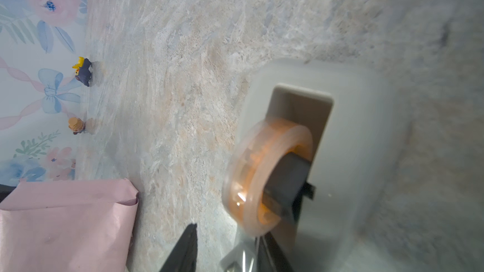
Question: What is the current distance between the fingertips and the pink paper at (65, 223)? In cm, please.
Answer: 24.7 centimeters

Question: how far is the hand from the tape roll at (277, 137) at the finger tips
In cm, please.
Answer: 5.8 centimeters

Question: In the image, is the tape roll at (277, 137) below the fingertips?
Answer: no

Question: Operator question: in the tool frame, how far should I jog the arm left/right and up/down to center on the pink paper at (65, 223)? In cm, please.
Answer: left by 19.6 centimeters and down by 11.4 centimeters

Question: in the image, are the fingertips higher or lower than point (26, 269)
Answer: higher

